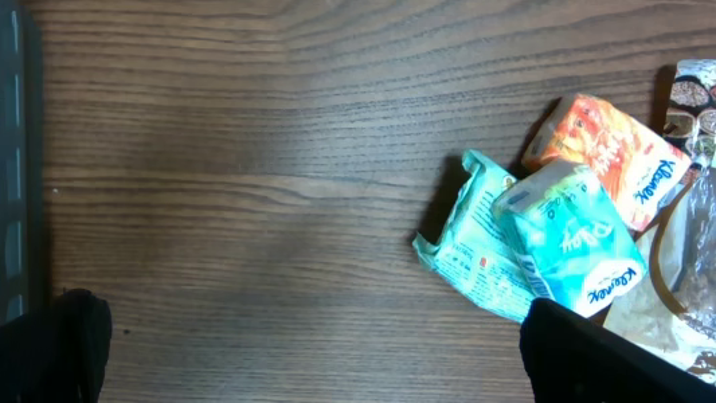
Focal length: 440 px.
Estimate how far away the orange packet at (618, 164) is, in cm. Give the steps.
Actual span ≈ 8.0 cm
Edge pixels: (544, 122), (668, 193)
Span in the image = sqrt((668 - 544)^2 + (193 - 122)^2) = 143 px
Depth = focal length * actual span / span in the image = 440 * 8.0 / 143 = 24.6 cm
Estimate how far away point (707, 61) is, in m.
0.26
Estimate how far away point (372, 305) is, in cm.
27.1
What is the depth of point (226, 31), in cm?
26.6
